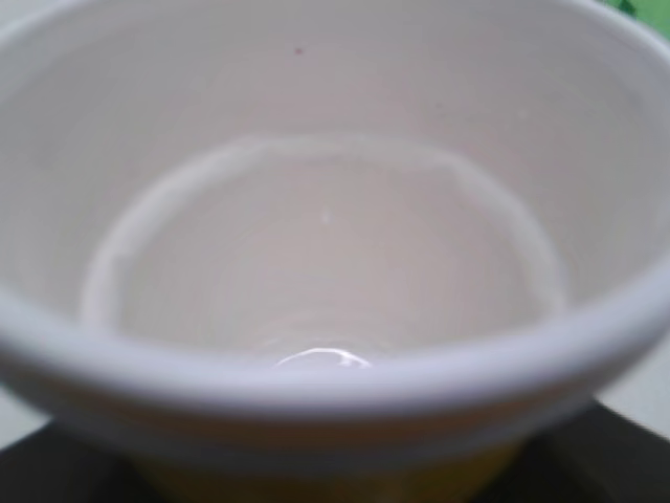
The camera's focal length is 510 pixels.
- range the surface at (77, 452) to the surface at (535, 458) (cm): 5.8
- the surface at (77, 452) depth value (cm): 6.4
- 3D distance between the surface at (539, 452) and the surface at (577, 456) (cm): 0.5
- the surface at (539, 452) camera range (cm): 6.7
